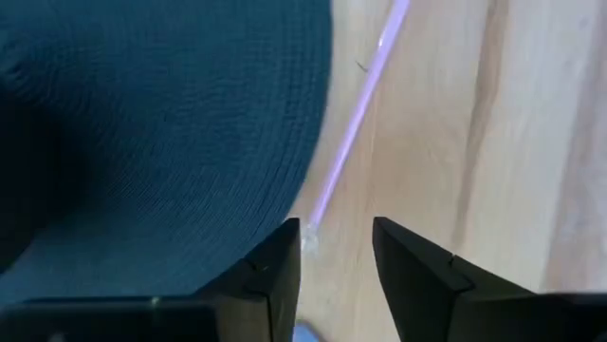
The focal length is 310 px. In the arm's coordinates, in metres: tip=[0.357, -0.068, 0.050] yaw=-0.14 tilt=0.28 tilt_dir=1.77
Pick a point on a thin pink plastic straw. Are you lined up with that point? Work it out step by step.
Thin pink plastic straw: pixel (342, 155)
Where the gripper would land: (335, 200)
Error right in the image ≈ 0.004 m
Error up in the image ≈ 0.025 m
Image right, in the arm's axes = (cos(yaw), sin(yaw)) = (cos(-0.14), sin(-0.14)) = (0.990, -0.140)
Image up, in the arm's axes = (-sin(yaw), cos(yaw)) = (0.140, 0.990)
Move = error right × image right + error up × image up = 0.004 × (0.990, -0.140) + 0.025 × (0.140, 0.990) = (0.007, 0.024) m
Target = tip + move = (0.357, -0.068) + (0.007, 0.024) = (0.364, -0.044) m
Distance to move = √(0.007² + 0.024²) = 0.025 m
Lined up (within 0.02 m)? 0.025 ≥ 0.02, so no
